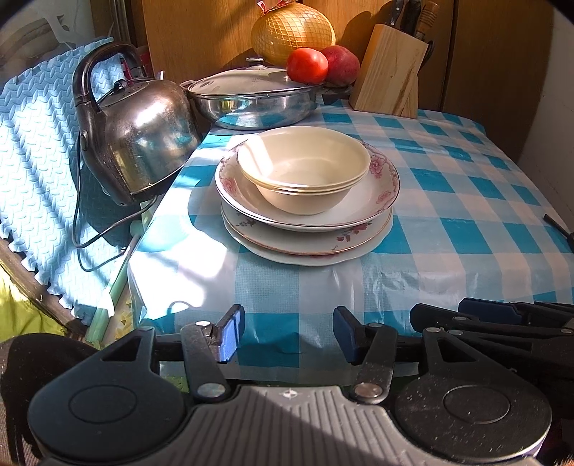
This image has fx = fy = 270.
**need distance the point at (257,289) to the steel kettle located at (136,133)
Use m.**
That's roughly 0.321 m.

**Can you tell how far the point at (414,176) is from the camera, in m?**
Depth: 0.343 m.

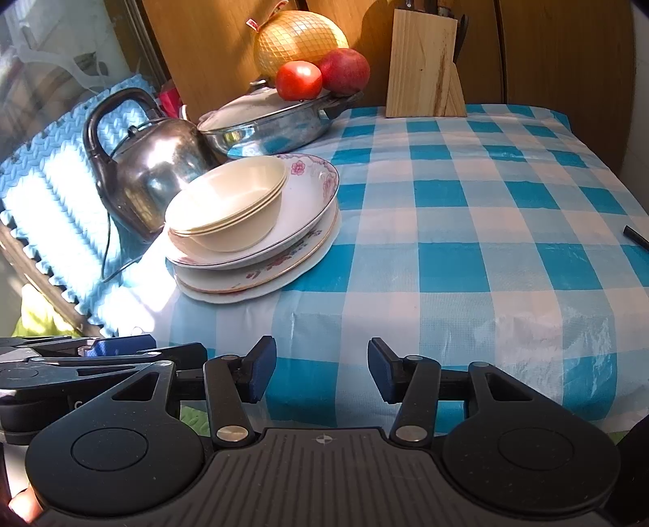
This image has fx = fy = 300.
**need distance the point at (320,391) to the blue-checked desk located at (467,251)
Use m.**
That's roughly 0.166 m.

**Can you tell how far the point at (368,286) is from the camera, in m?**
Depth: 0.237 m.

